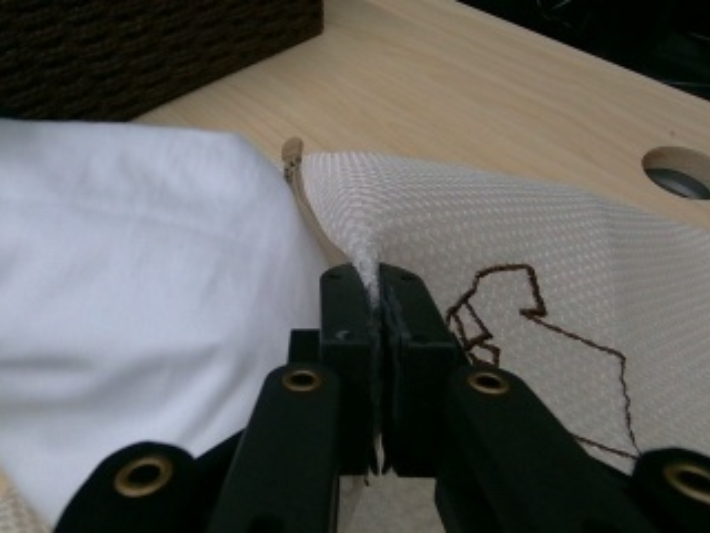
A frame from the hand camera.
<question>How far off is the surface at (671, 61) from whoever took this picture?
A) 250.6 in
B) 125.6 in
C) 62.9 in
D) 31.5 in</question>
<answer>C)</answer>
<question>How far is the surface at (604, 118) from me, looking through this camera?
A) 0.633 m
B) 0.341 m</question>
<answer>B)</answer>
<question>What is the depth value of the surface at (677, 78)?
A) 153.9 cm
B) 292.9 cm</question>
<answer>A)</answer>
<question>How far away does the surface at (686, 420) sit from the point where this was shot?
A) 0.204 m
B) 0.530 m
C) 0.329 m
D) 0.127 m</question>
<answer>A)</answer>
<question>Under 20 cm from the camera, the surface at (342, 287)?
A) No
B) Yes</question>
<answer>B)</answer>
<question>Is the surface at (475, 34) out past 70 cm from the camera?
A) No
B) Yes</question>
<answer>A)</answer>
